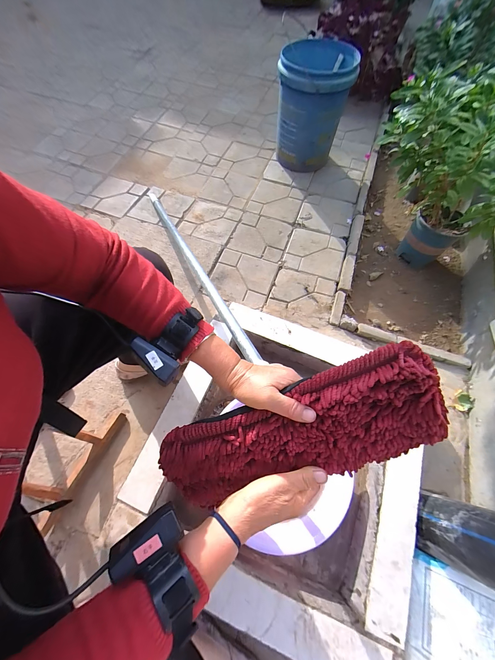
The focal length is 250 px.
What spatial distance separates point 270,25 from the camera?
61.00 inches

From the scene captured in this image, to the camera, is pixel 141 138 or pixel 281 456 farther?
pixel 141 138

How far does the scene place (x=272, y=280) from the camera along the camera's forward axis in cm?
94.7

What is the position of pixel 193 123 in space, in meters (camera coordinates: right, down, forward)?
(-0.302, -1.158, 1.389)

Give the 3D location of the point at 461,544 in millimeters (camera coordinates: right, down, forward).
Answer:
(401, 401, 464)

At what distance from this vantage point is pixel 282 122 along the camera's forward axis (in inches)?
40.63

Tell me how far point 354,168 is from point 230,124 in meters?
0.751

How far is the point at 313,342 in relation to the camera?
0.712 m

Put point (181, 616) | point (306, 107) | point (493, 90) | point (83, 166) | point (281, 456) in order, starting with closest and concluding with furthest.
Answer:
1. point (181, 616)
2. point (281, 456)
3. point (493, 90)
4. point (306, 107)
5. point (83, 166)

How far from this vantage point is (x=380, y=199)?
1.146 metres

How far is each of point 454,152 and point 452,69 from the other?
0.170 metres

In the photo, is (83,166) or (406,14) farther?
(406,14)

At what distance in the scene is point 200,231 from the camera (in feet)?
3.478

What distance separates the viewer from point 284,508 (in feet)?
0.965

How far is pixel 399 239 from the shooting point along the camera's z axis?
1081mm

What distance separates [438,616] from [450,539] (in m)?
0.179

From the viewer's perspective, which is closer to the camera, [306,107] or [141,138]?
[306,107]

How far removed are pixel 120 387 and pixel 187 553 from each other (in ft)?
2.019

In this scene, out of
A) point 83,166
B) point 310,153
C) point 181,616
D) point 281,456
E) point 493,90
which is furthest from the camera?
point 83,166

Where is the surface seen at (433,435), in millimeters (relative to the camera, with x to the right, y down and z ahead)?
(225, 128, 299)

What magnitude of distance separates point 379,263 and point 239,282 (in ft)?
1.928

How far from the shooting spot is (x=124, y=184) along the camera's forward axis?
1.194 meters

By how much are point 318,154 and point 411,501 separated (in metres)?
1.308
